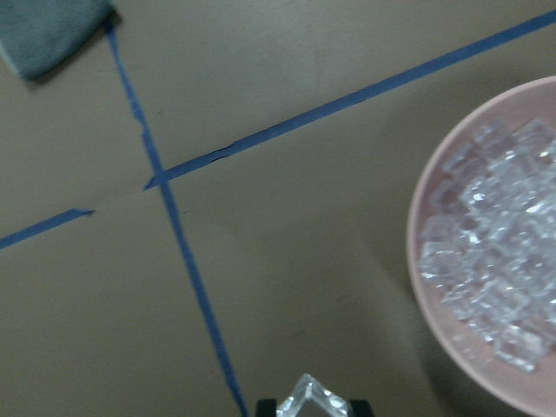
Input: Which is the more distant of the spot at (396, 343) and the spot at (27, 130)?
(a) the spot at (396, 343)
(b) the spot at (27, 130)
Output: b
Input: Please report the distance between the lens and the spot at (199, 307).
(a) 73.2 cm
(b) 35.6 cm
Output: b
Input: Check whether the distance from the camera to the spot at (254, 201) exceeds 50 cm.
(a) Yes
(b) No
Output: b
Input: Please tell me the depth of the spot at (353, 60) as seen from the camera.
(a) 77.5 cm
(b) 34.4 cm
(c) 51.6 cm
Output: b
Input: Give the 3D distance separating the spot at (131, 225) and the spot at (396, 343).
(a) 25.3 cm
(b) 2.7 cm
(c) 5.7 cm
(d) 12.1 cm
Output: a
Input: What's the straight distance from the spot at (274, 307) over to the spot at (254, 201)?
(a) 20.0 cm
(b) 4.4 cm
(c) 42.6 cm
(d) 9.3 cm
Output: d
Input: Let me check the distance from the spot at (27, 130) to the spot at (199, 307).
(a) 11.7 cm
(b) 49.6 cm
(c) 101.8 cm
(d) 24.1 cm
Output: d
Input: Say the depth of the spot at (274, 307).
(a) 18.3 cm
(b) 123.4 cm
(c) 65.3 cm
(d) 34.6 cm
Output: d
